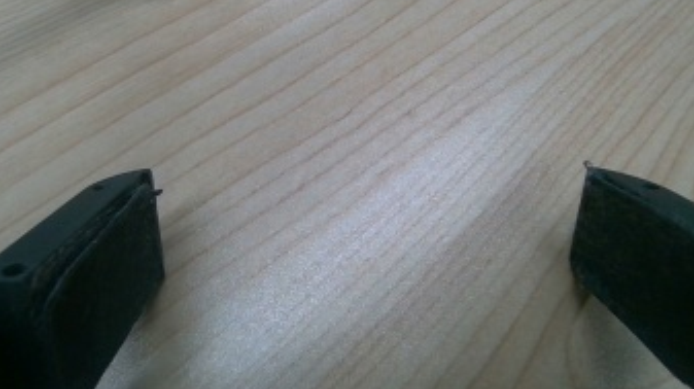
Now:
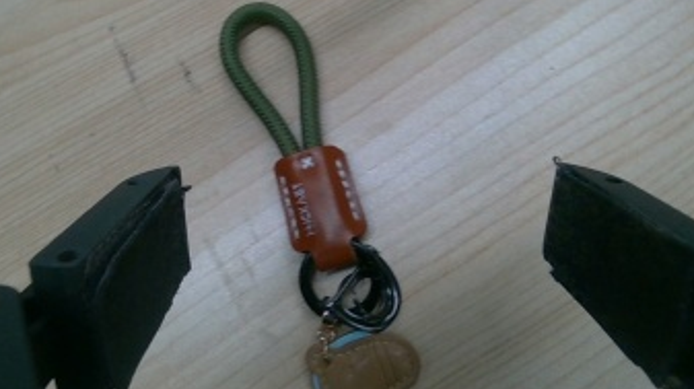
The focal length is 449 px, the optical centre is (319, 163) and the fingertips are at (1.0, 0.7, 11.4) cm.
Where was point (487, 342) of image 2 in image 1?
out of view
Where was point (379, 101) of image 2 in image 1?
out of view
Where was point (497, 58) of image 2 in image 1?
[128, 118]
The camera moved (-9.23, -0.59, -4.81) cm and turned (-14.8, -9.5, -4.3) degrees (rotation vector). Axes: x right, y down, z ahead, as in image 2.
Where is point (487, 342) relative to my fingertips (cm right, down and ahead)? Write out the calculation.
Same point in image 1: out of view, so can't triangulate
Estimated depth ≈ 14.1 cm
Right of the camera = (x − centre x) × depth ÷ focal length = (487 − 319) × 14.1 ÷ 449 = 5.3 cm
Down from the camera = (y − centre y) × depth ÷ focal length = (342 − 163) × 14.1 ÷ 449 = 5.6 cm
Offset = (right, down, depth) − fingertips = (5.3, 5.6, 14.1) − (1.0, 0.7, 11.4) = (4.3, 4.9, 2.7) cm
Between the fingers? no
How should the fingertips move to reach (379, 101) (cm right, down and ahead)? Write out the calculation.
Same point in image 1: out of view, so can't triangulate
Estimated depth ≈ 16.4 cm
Right of the camera = (x − centre x) × depth ÷ focal length = (379 − 319) × 16.4 ÷ 449 = 2.2 cm
Down from the camera = (y − centre y) × depth ÷ focal length = (101 − 163) × 16.4 ÷ 449 = -2.3 cm
Offset = (right, down, depth) − fingertips = (2.2, -2.3, 16.4) − (1.0, 0.7, 11.4) = (1.2, -3.0, 5.0) cm
Between the fingers? no
